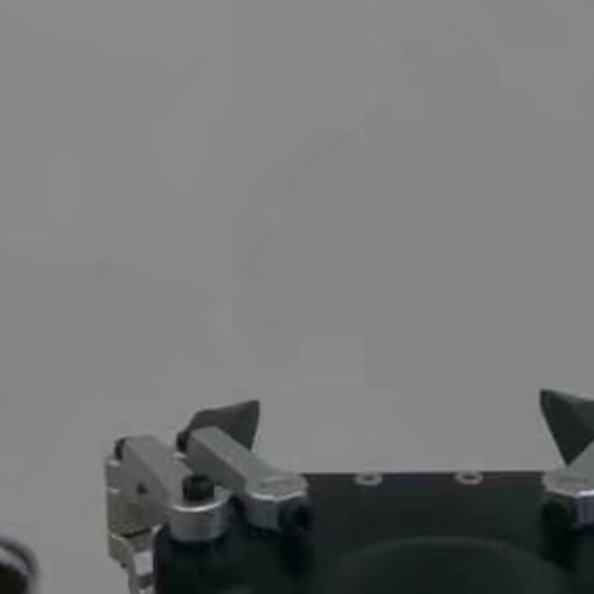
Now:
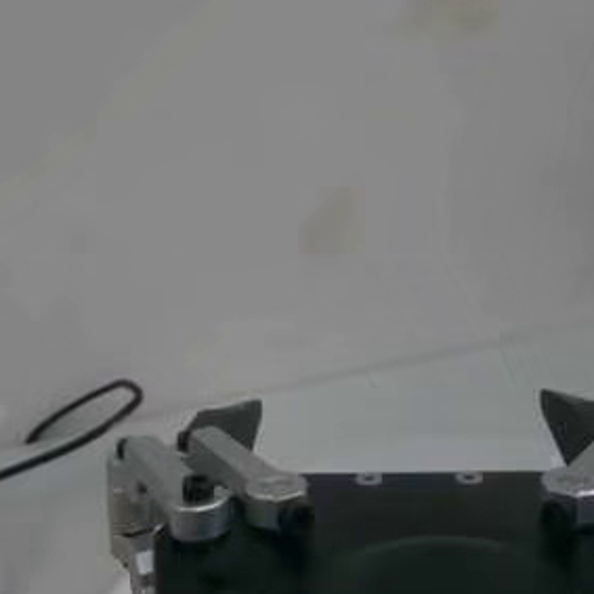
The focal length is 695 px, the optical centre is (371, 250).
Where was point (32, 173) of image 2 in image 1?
[197, 403]
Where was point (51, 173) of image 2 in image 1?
[216, 404]
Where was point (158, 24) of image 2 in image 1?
[332, 255]
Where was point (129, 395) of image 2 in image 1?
out of view
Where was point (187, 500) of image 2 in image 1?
on the gripper
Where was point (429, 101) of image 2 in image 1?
out of view
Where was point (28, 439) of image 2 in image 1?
out of view
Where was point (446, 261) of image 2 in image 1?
out of view
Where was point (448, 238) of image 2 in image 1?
out of view
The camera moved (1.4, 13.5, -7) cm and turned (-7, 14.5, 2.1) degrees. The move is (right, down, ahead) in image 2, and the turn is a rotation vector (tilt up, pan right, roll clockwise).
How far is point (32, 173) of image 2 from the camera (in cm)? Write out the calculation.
In image 1: (197, 403)
Lens distortion: small
With the camera's turn undone = (197, 403) rotated by (7, -14.5, -2.1) degrees = (4, 337)
Parallax in y = 337 - 173 = 164 px
Pixels from centre = 337 - 250 = 87 px
Depth = (focal length × move down - pixels from centre × move ahead) / parallax = (695 × 13.5 - 87 × (-7)) / 164 = (9382.5 - (-609)) / 164 = 9991.5 / 164 = 60.9 cm
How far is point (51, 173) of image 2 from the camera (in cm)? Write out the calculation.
In image 1: (216, 404)
Lens distortion: small
With the camera's turn undone = (216, 404) rotated by (7, -14.5, -2.1) degrees = (26, 336)
Parallax in y = 336 - 173 = 163 px
Pixels from centre = 336 - 250 = 86 px
Depth = (focal length × move down - pixels from centre × move ahead) / parallax = (695 × 13.5 - 86 × (-7)) / 163 = (9382.5 - (-602)) / 163 = 9984.5 / 163 = 61.3 cm
